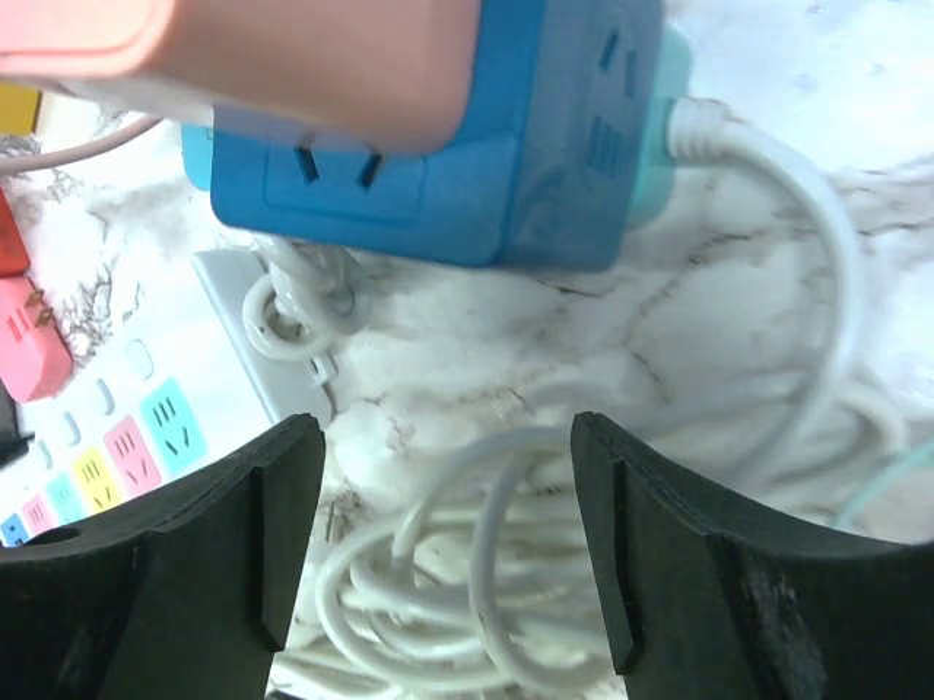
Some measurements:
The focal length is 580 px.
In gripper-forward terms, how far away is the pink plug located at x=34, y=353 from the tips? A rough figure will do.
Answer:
Close to 0.12 m.
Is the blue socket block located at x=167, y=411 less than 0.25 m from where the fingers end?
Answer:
yes
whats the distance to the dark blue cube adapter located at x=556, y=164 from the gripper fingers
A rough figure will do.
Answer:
roughly 0.08 m
